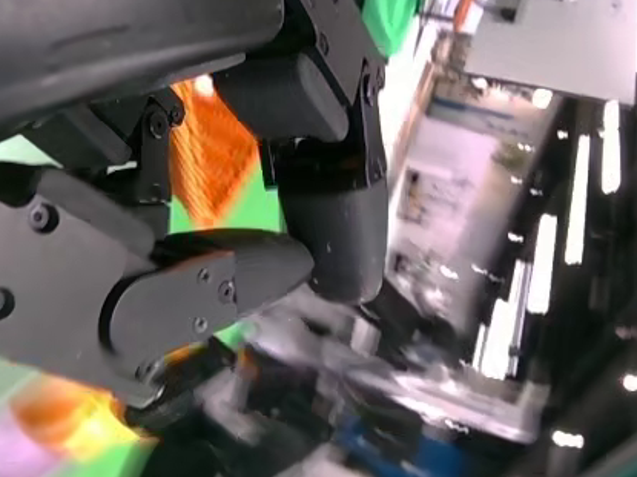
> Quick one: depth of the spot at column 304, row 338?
about 113.5in
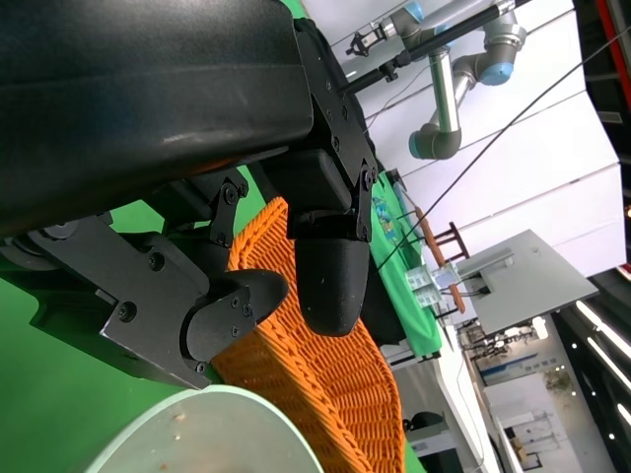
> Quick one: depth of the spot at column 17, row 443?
about 7.2in
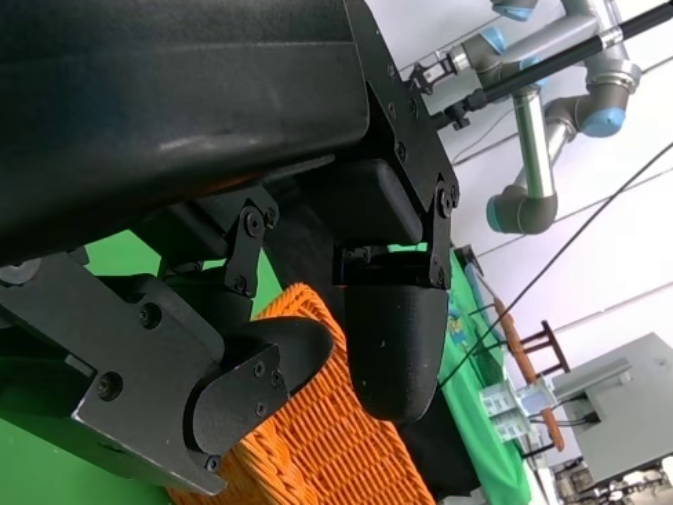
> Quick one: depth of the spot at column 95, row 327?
about 3.7in
